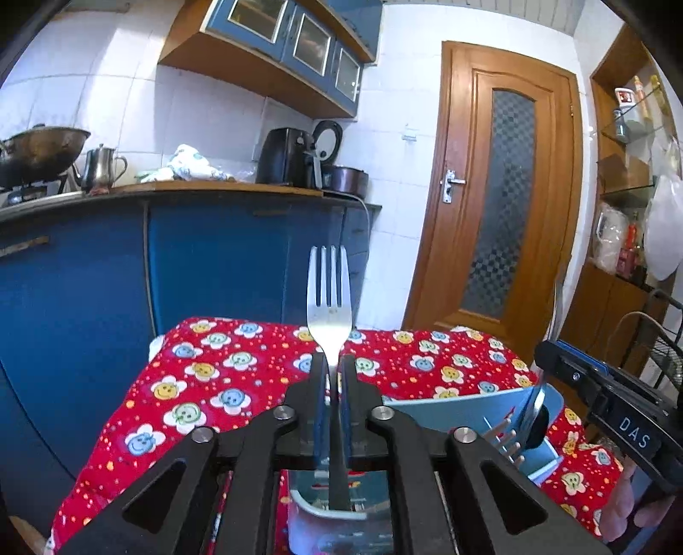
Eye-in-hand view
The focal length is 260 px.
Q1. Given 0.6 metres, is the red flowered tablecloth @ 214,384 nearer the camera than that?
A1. yes

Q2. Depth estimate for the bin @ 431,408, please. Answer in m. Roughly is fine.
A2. Looks like 0.13 metres.

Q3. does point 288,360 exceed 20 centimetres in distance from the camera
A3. yes

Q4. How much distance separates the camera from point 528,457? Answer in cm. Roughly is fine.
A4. About 14 centimetres.

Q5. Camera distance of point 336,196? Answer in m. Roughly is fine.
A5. About 1.20 metres from the camera.

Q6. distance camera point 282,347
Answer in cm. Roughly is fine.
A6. Roughly 35 centimetres from the viewpoint.

